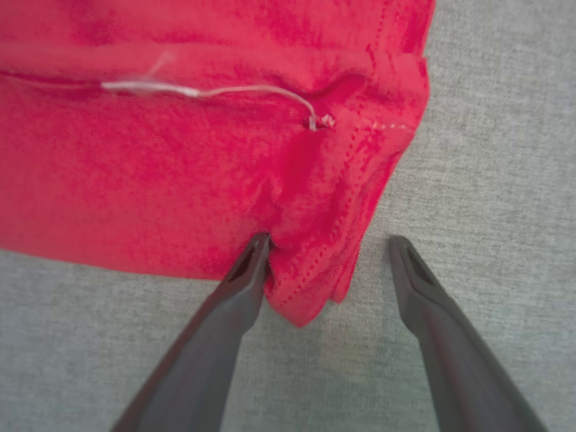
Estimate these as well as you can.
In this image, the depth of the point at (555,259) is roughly 9 centimeters.
